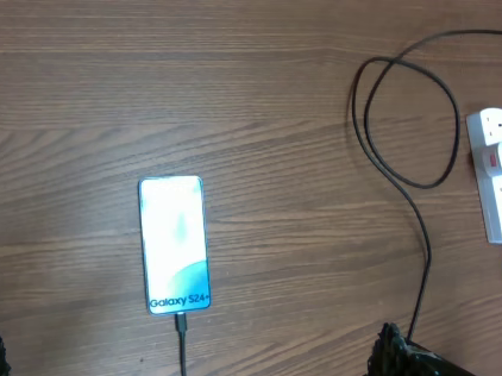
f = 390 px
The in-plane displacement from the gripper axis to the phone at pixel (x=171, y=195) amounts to 27 millimetres left and 108 millimetres down.
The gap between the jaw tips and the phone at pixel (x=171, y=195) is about 366 millimetres.
